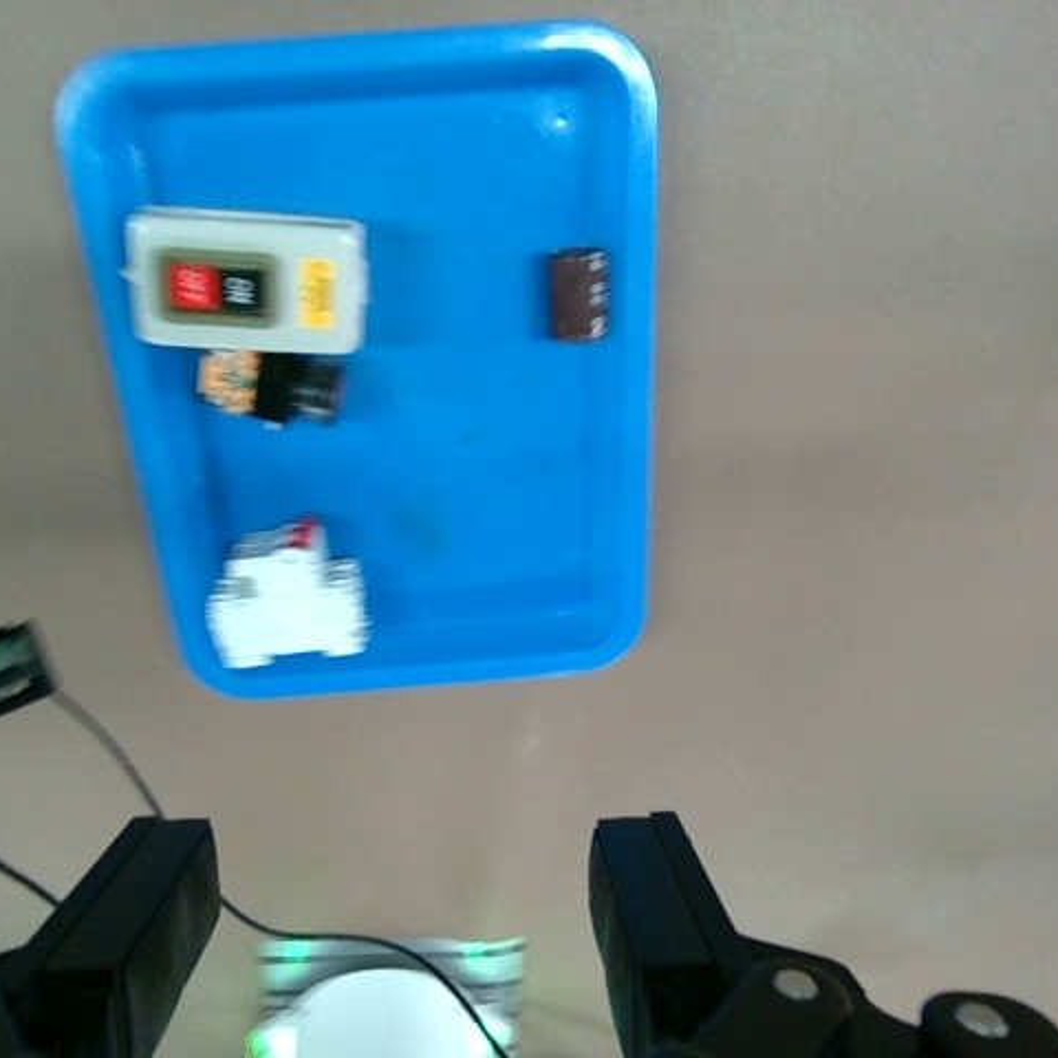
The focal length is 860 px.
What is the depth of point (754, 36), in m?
0.388
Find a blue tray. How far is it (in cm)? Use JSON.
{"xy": [479, 472], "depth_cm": 47.3}
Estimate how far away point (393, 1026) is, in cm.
63.2
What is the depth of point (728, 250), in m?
0.429
